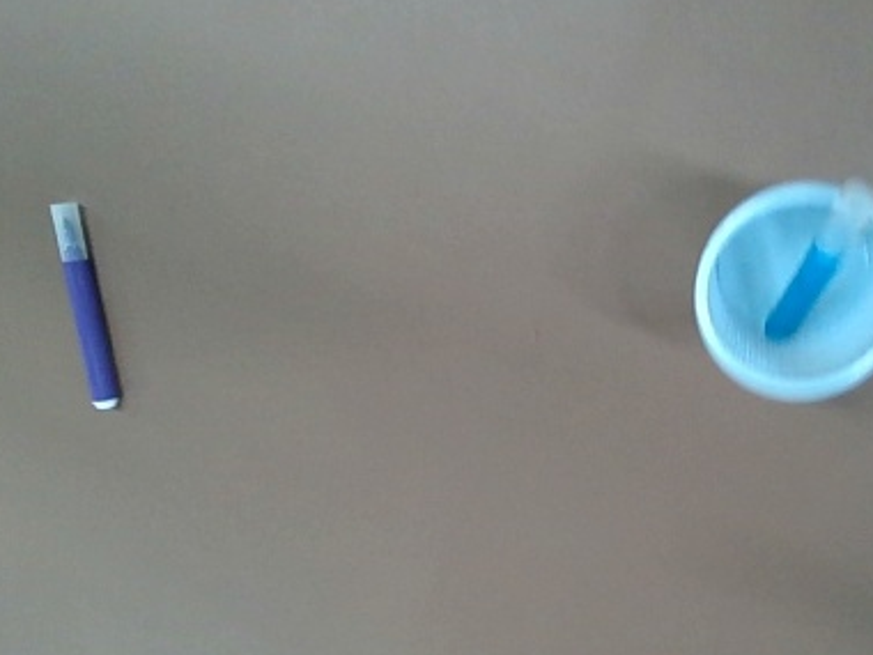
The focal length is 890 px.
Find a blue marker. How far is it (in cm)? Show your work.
Pixel: (79, 267)
Endpoints: (64, 202), (108, 407)
Size in pixels = √((108 − 64)² + (407 − 202)²) = 210 px
Actual size ≈ 13.1 cm
Depth = focal length × actual size ÷ size in pixels = 890 × 13.1 ÷ 210 = 55.5 cm
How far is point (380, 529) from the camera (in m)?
0.575
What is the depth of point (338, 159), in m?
0.508
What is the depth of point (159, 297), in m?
0.560
